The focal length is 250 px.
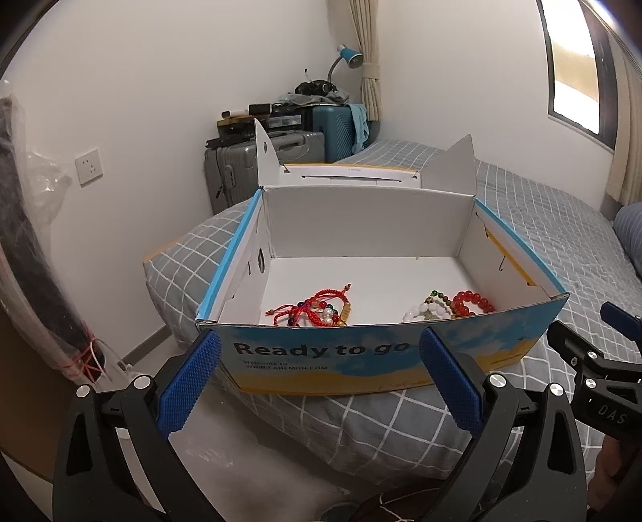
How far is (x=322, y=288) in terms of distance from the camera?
339mm

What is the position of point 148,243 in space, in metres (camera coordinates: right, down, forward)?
(-0.611, -0.073, 0.731)

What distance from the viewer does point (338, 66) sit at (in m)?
1.10

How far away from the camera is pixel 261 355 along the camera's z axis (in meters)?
0.17

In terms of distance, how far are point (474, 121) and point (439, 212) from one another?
1.09 m

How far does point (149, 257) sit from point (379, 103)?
4.223 ft

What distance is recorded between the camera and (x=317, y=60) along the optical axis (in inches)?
40.21

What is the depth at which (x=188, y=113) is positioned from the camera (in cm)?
66.9

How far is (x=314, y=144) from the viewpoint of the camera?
3.029 ft

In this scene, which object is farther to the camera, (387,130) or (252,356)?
(387,130)

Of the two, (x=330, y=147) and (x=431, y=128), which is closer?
(x=330, y=147)

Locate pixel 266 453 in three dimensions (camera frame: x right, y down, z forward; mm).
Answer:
(-162, 582, 580)

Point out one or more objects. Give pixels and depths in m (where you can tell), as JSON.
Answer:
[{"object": "box", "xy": [361, 357], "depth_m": 0.170}, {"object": "bracelets", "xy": [317, 311]}]

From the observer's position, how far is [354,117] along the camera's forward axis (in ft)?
3.41

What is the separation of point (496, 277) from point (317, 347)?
0.28m

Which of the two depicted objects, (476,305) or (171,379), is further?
(476,305)

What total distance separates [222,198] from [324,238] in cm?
61.5

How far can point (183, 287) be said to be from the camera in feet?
1.16
